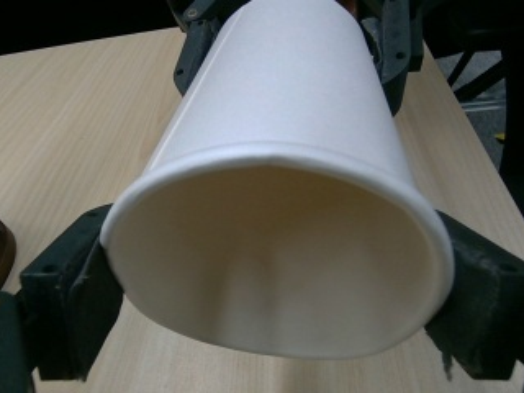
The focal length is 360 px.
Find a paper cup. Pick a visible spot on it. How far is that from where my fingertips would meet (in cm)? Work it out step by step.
Where the fingertips would meet: at (259, 220), depth ≈ 11.4 cm
Paper cup: at (275, 243), depth ≈ 10.4 cm
Forward = object depth − fingertip depth = 10.4 − 11.4 = -1.0 cm
Right of the fingertips ≈ 0.4 cm
Down from the fingertips ≈ 0.6 cm
Straight-line distance = √(forward² + right² + down²) = √((-1.0)² + 0.4² + 0.6²) = 1.2 cm
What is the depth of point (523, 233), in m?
0.193
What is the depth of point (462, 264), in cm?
6.5
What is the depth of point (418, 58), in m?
0.116
